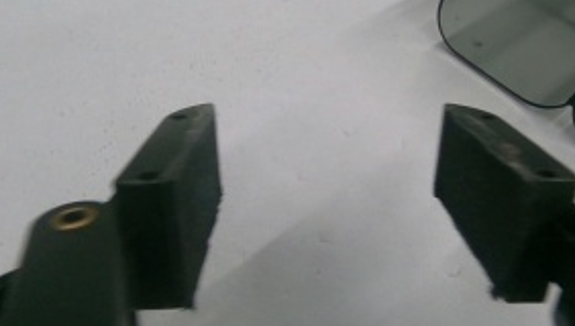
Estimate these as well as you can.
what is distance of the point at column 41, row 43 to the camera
0.170 metres
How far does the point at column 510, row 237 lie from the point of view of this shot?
0.078 metres
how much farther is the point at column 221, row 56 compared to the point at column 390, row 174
0.029 metres
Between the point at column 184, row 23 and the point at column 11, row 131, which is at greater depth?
the point at column 184, row 23
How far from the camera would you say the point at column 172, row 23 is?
0.179 metres
